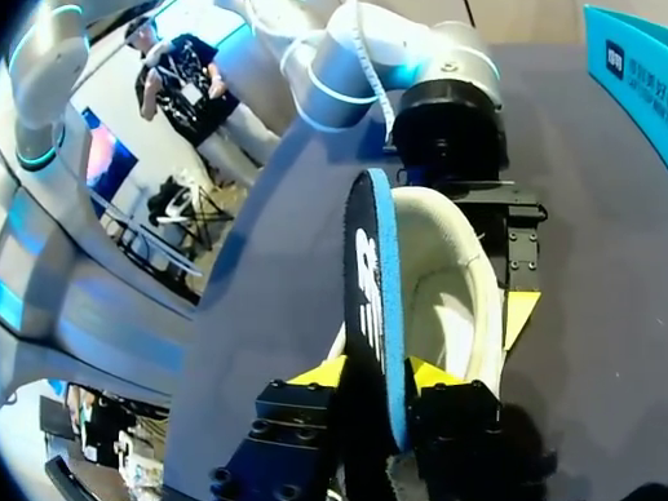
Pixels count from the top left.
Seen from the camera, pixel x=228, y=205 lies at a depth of 2.426m.
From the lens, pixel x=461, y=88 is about 0.126m away.
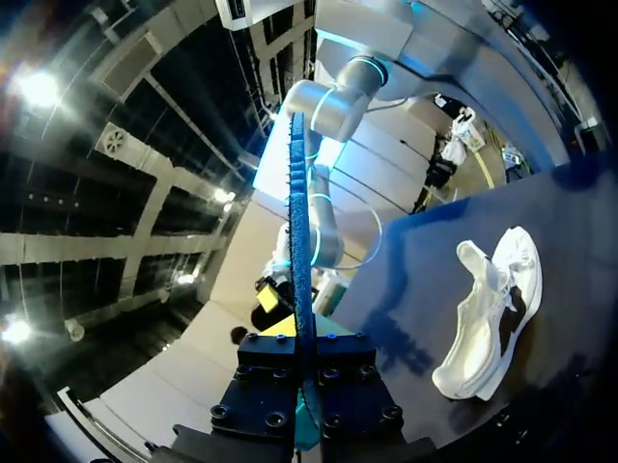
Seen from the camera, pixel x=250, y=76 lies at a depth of 3.623m.
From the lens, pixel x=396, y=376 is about 0.367m away.
